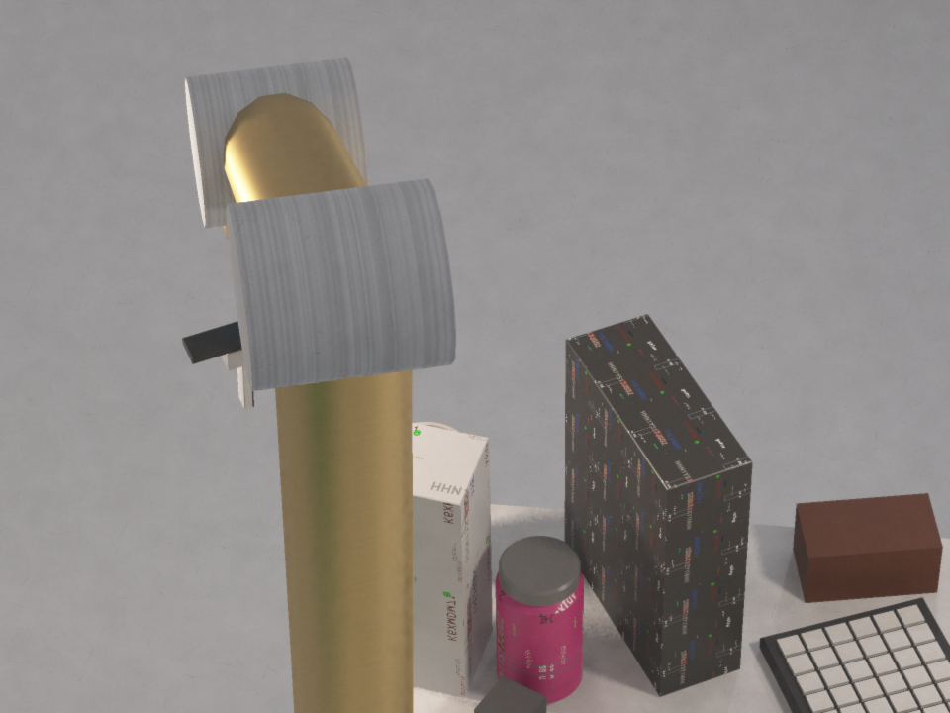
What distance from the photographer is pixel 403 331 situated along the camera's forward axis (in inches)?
59.87

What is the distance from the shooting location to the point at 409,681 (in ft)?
5.962

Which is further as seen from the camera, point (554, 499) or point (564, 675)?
point (554, 499)

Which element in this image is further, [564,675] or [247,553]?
[247,553]

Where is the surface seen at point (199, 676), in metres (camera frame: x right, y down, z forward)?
(-0.293, 0.341, 3.483)

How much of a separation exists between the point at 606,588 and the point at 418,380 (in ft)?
4.559

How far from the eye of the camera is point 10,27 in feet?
14.143

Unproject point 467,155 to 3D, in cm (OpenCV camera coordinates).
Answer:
(-0.9, -25.1, 410.4)

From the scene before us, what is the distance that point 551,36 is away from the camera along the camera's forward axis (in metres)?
4.279

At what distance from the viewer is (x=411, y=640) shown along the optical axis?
5.868ft

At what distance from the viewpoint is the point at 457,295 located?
391.5 cm

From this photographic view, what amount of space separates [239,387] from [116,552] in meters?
1.544

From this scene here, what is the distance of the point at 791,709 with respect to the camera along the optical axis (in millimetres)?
2378

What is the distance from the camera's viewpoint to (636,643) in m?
2.406

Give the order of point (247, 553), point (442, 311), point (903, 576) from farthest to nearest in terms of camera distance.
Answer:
point (247, 553)
point (903, 576)
point (442, 311)

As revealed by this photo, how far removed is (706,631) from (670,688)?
0.187 feet

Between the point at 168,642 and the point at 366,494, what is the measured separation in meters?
1.918
